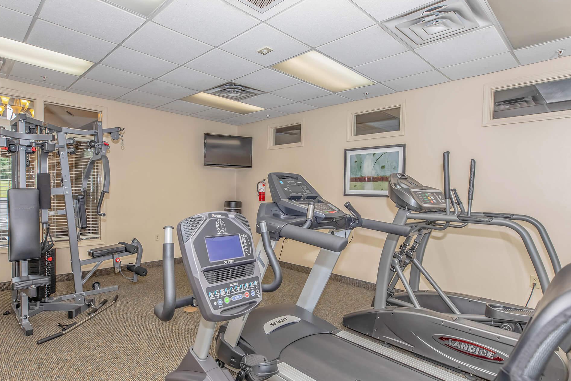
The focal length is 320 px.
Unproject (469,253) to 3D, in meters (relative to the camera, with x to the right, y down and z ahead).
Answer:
(2.08, 0.72, 3.73)

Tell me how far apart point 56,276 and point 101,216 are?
990mm

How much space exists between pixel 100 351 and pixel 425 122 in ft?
13.9

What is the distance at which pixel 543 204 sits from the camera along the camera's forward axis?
332 centimetres

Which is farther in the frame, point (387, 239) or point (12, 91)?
point (12, 91)

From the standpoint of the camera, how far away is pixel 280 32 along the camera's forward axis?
2.79 metres

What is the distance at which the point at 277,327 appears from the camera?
2.41 meters

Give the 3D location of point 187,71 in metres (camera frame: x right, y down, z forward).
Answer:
(-1.13, -1.35, 3.66)

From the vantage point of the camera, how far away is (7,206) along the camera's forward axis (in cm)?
368

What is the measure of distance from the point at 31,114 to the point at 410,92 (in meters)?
4.93

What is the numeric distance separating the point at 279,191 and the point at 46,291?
316 cm

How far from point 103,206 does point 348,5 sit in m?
4.29

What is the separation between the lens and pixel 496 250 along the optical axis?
3.54 m

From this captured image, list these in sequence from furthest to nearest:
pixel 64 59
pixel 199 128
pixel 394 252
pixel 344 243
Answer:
pixel 199 128 → pixel 64 59 → pixel 394 252 → pixel 344 243

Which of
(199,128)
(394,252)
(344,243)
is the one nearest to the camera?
(344,243)

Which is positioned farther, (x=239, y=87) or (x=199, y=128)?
(x=199, y=128)

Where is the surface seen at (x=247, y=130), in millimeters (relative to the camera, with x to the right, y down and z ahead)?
(-775, -1198, 6454)

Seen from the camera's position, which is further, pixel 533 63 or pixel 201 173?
pixel 201 173

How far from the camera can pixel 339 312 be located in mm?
3591

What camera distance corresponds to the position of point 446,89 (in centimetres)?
398

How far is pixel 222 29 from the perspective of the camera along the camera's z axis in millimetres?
2720

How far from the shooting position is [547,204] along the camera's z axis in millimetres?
3296

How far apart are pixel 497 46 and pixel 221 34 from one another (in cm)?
245
